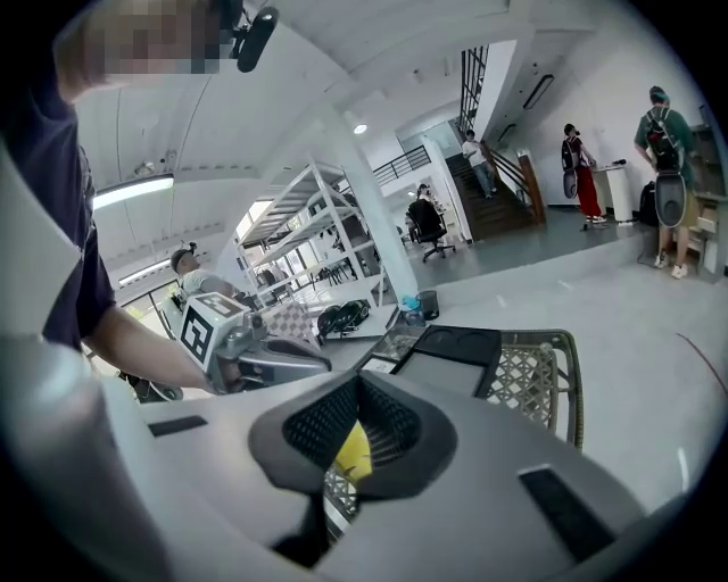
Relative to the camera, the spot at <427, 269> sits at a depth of 2.59 m.
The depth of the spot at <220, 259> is 4.66 m.
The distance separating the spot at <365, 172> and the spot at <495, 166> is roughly 4.68 m.
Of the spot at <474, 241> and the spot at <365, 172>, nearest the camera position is the spot at <365, 172>.
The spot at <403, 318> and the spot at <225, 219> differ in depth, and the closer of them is the spot at <403, 318>.
